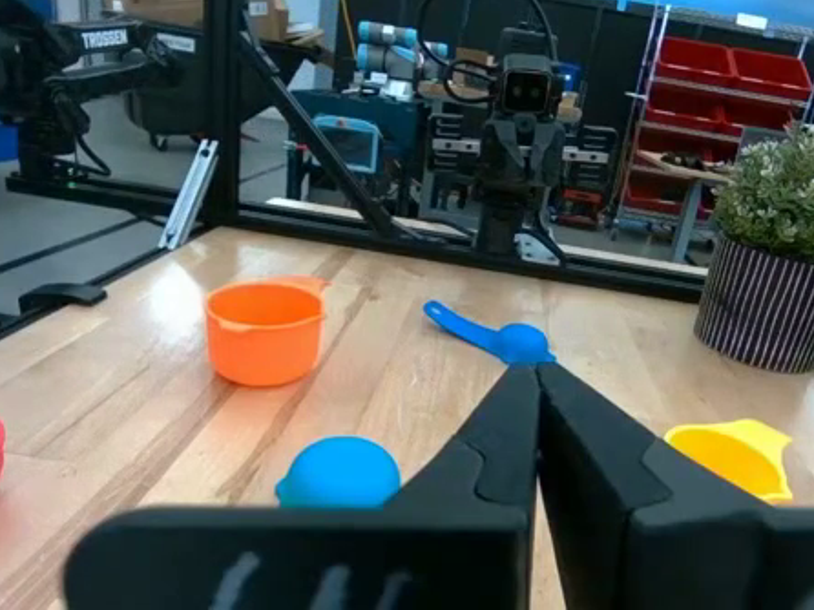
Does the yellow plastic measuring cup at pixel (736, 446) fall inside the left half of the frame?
no
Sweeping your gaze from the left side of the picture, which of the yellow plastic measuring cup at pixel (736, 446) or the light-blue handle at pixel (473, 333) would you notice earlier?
the light-blue handle
